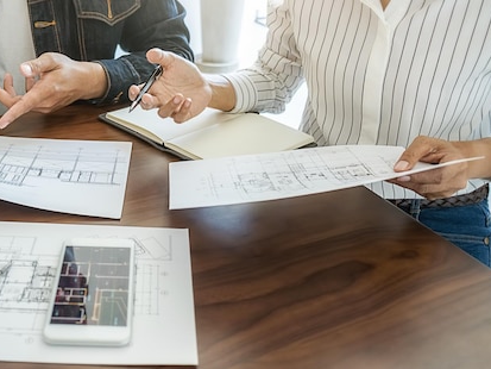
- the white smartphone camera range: 36.6 inches.
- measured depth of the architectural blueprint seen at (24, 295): 36.9 inches.
